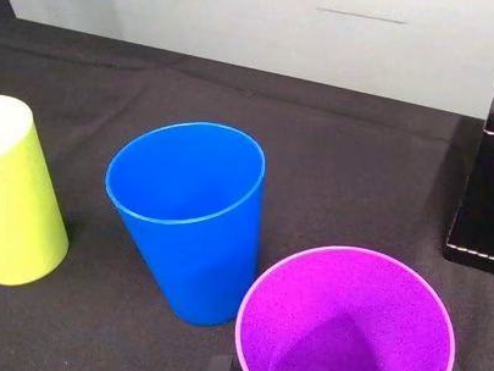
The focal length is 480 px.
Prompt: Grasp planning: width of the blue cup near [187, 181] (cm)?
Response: 5.5 centimetres.

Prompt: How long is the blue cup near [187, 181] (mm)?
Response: 87 millimetres.

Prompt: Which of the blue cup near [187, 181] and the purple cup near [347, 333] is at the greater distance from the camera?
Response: The blue cup.

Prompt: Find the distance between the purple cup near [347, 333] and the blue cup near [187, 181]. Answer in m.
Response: 0.106 metres.

